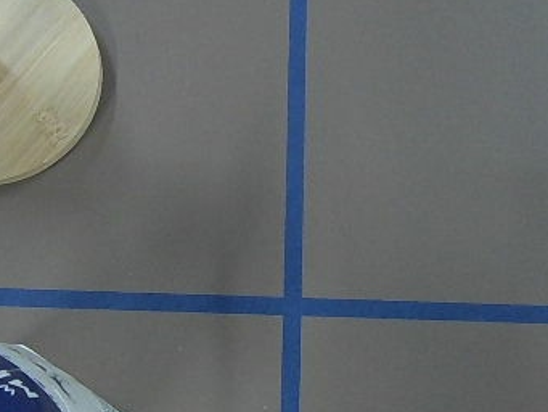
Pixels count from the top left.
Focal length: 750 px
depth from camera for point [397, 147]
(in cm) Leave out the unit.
43.1
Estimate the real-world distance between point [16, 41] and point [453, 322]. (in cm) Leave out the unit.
29.0
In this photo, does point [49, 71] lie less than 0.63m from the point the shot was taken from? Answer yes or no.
yes
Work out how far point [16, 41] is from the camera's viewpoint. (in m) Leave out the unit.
0.426
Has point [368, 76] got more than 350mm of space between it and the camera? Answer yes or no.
yes
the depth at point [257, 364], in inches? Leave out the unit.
15.7
